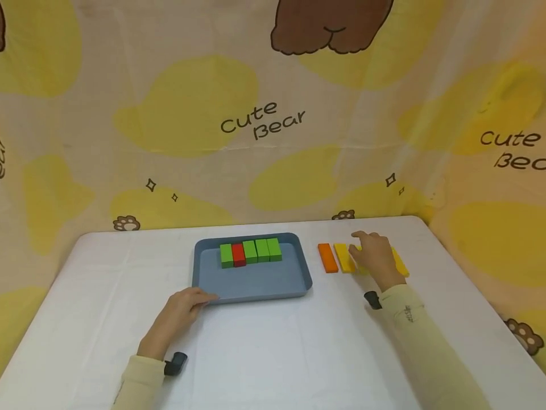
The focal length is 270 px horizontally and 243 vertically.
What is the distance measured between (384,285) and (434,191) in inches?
16.52

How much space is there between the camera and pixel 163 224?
0.771 metres

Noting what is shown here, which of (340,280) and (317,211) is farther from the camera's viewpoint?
(317,211)

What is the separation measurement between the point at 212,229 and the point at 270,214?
0.584 feet

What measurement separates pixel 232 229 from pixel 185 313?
33.6 centimetres

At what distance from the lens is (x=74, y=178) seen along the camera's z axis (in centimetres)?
57.7

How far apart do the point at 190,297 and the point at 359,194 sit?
53.8 cm

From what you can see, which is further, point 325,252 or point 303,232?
point 303,232

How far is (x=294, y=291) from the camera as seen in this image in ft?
2.067

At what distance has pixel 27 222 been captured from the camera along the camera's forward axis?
20.50 inches

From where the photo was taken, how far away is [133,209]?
705 mm

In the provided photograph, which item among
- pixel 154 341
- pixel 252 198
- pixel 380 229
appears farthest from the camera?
pixel 380 229

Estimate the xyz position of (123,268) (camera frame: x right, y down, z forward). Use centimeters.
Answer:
(-37.6, 17.7, 64.8)

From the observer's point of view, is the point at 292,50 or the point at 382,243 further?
the point at 382,243

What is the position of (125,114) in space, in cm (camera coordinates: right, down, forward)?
(-29.8, -20.4, 52.0)

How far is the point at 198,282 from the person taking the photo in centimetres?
63.8

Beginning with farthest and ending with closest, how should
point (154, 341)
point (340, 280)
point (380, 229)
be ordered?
1. point (380, 229)
2. point (340, 280)
3. point (154, 341)

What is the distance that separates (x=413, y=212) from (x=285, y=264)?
18.03 inches

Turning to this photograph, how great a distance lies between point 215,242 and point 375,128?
50.0 centimetres

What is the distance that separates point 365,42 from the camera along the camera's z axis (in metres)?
0.501

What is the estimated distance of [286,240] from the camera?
2.357 ft

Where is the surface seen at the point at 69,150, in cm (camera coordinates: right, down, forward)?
(-42.9, -12.7, 53.1)

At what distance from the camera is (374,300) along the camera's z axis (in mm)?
564
